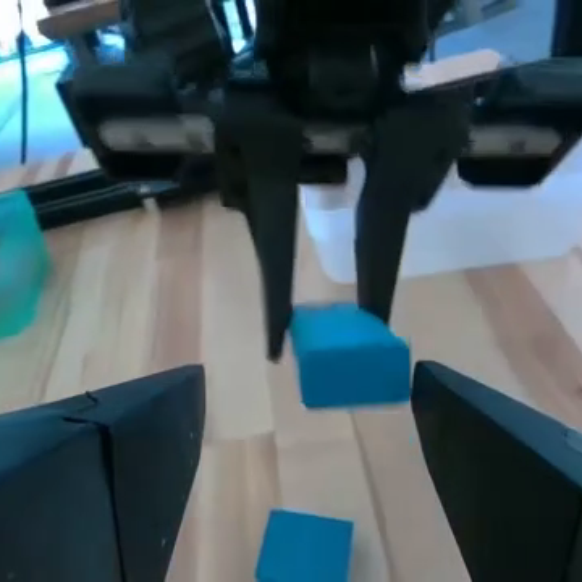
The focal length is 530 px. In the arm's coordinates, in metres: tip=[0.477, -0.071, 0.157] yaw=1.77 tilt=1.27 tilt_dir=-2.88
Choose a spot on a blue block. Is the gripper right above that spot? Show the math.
Blue block: at (306, 547)
Going straight down, the gripper lands: below the image
Gap right in the image ≈ -0.020 m
Gap up in the image ≈ 0.038 m
Image right, in the arm's axes = (cos(yaw), sin(yaw)) = (cos(1.77), sin(1.77)) = (-0.198, 0.980)
Image up, in the arm's axes = (-sin(yaw), cos(yaw)) = (-0.980, -0.198)
Move = gap right · image right + gap up · image up = -0.020 · (-0.198, 0.980) + 0.038 · (-0.980, -0.198) = (-0.033, -0.027) m
Target = tip + move = (0.477, -0.071) + (-0.033, -0.027) = (0.444, -0.098) m
Distance to move = √((-0.033)² + (-0.027)²) = 0.043 m
Lined up (within 0.02 m)? 0.043 ≥ 0.02, so no
